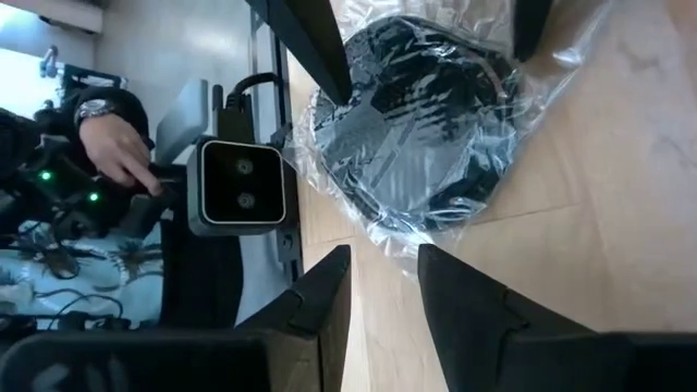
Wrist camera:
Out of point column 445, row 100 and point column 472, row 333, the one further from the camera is point column 445, row 100.
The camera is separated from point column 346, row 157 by 14.7cm.
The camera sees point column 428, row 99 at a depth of 13.0cm.
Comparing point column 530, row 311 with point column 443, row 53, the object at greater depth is point column 443, row 53.
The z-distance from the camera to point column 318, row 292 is 7.3cm.
